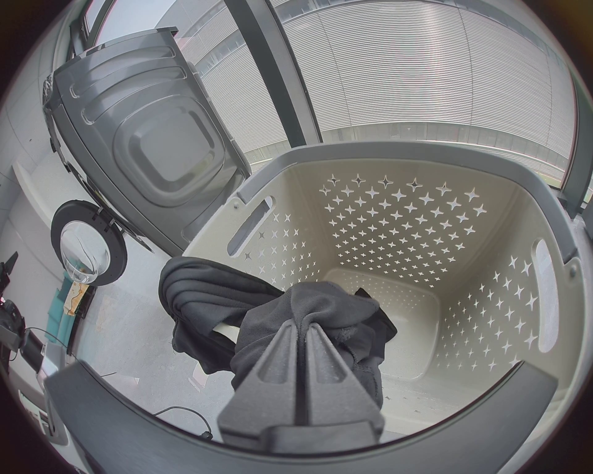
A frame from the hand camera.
Would you say the surface at (188, 293) sits under 6 centimetres away from the camera?
No
What is the depth value of the surface at (399, 298)? Reply in plain English.
The camera is 33.7 centimetres from the surface at (399, 298).
Calculate the distance from the surface at (188, 293) to the surface at (324, 242). Reply in plain English.
Just about 30.2 centimetres.
From the surface at (263, 218), how far is the surface at (366, 215)? Reply in plain English.
Around 17.3 centimetres.
Which is more close to camera, the surface at (319, 240) or the surface at (366, 215)? Reply in plain English.
The surface at (366, 215).
Measure the surface at (319, 240) to the surface at (399, 298), straight line. Reply in plain English.
Roughly 24.6 centimetres in a straight line.
